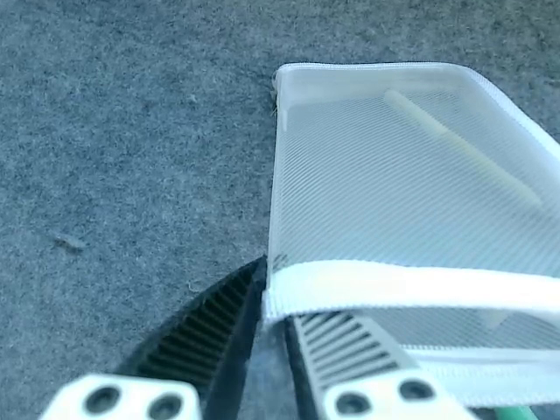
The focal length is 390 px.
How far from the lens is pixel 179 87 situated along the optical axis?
285 millimetres

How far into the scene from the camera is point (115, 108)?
28.9cm

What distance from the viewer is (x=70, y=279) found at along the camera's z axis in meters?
0.277

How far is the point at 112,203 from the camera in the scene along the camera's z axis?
11.07 inches

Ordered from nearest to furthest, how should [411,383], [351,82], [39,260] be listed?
[411,383], [351,82], [39,260]

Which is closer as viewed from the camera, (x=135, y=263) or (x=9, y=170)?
(x=135, y=263)

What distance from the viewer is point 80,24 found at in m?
0.300

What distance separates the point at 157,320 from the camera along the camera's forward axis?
0.875ft

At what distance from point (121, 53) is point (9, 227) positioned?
0.497 feet

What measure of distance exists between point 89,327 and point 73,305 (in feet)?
0.062

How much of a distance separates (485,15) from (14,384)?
1.338 ft

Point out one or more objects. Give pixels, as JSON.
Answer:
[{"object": "pouch", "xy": [395, 175]}]

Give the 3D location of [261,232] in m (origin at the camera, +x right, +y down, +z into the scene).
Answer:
(-0.013, 0.015, 0.264)

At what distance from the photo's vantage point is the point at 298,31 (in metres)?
0.279

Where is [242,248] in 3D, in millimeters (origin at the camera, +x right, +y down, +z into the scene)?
(-25, 25, 266)

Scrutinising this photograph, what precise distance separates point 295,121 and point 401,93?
2.80 inches

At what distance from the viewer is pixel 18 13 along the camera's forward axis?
1.010ft

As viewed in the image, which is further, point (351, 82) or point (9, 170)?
point (9, 170)
